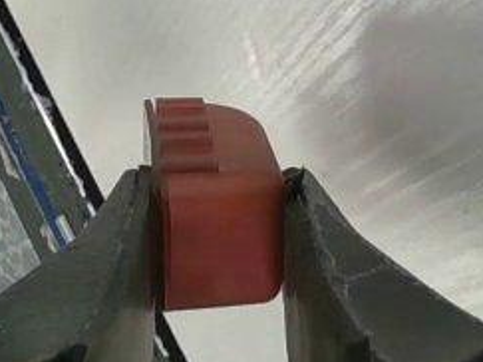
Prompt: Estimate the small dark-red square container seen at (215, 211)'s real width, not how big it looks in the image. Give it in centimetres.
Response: 2.1 centimetres

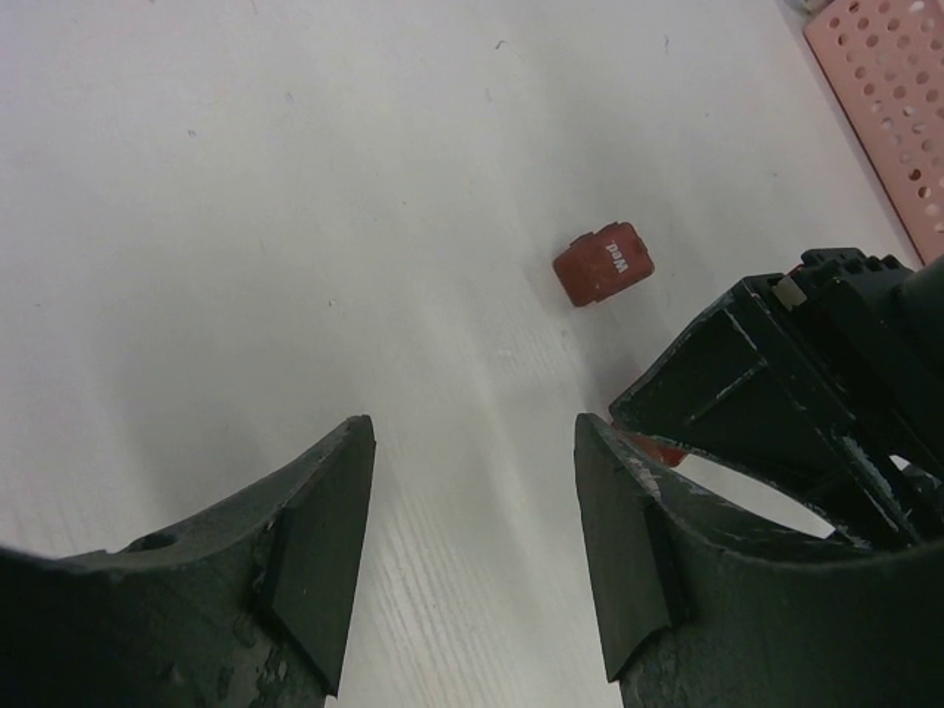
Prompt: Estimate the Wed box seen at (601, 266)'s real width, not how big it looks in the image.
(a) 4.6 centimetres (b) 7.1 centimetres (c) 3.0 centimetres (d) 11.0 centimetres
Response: c

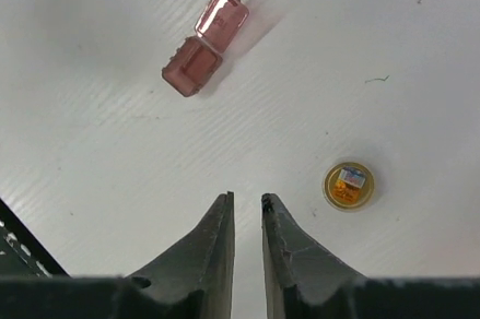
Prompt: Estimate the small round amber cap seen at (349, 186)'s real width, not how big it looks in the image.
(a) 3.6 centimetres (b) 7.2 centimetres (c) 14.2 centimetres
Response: a

